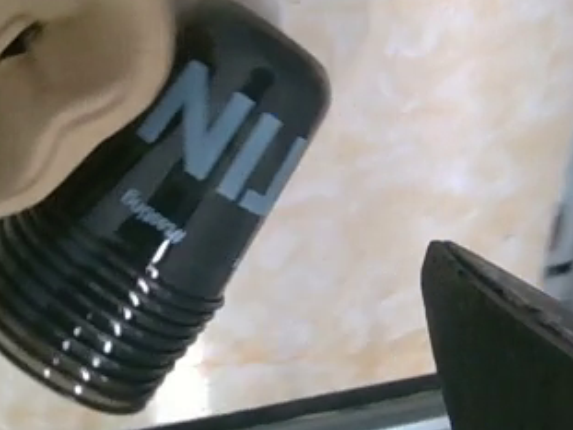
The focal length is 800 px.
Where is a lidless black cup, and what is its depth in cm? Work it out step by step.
Position in the image: (93, 279)
Endpoints: (26, 372), (282, 34)
Apparent size = √((282 - 26)² + (372 - 34)²) = 424 px
Physical size ≈ 14.4 cm
Distance from the camera = focal length × physical size / apparent size = 800 × 14.4 / 424 = 27.2 cm
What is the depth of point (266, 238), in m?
0.379
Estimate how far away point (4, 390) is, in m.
0.380
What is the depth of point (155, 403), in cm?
40.7
